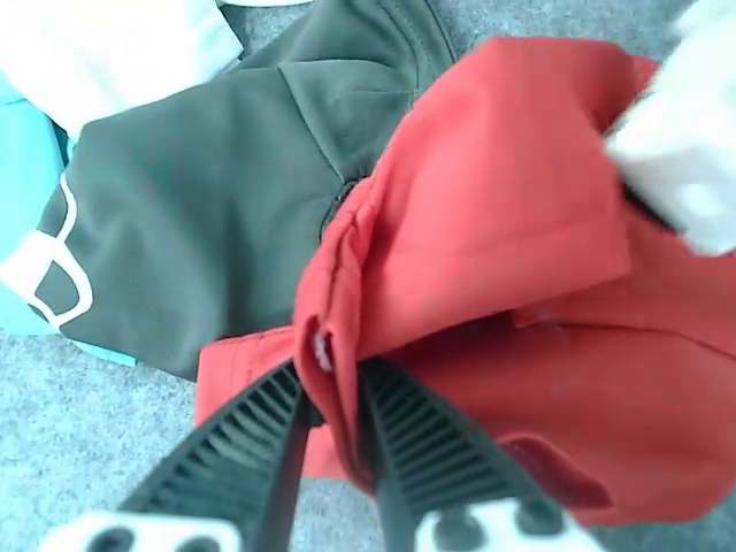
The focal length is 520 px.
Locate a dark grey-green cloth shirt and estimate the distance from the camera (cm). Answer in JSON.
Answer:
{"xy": [197, 207], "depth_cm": 16.0}

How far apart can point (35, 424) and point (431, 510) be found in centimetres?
20.9

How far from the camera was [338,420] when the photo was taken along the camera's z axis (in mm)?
114

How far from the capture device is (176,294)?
15.7 cm

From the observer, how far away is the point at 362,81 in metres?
0.184

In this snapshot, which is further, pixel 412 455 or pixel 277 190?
pixel 277 190

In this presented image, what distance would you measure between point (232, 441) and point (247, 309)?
0.071 meters

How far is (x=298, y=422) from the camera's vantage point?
108mm

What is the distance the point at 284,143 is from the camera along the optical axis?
171 mm

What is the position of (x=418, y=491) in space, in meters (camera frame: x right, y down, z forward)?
(0.009, 0.035, 0.084)

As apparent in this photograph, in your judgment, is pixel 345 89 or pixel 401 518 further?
pixel 345 89

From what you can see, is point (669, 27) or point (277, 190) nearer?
point (277, 190)

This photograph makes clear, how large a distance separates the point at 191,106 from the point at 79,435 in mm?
146

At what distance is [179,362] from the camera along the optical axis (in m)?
0.160

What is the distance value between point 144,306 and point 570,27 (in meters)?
0.188

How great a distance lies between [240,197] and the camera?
0.543 ft

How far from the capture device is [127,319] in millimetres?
159

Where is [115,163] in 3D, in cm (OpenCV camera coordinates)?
(-7.5, -3.5, 15.8)
